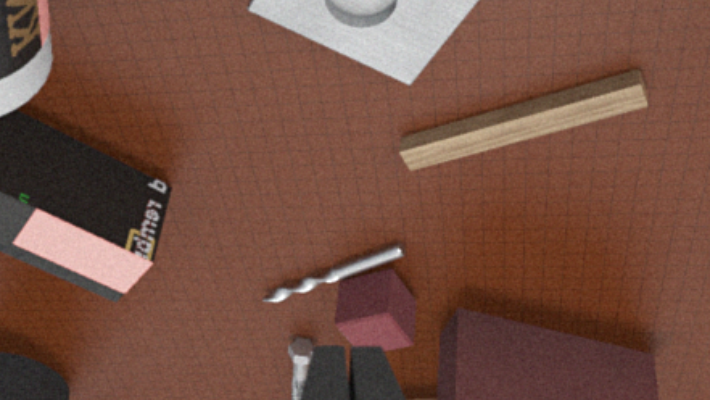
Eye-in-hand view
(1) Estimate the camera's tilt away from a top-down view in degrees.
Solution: 48 deg.
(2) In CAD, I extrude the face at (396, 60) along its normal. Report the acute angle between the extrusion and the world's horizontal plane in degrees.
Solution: 90 deg.
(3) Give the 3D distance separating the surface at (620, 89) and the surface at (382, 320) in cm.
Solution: 14.5 cm.
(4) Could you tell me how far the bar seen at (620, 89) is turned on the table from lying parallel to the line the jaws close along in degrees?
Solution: 29 deg.
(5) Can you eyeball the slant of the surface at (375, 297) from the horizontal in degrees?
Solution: 90 deg.
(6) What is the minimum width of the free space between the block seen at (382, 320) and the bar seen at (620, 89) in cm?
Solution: 7.1 cm.
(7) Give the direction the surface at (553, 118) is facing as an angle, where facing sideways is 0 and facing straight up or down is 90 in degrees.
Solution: 88 deg.
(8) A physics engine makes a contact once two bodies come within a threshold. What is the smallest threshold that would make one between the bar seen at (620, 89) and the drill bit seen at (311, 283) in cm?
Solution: 5.2 cm.
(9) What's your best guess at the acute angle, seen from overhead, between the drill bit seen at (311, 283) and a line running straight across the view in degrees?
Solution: 35 deg.
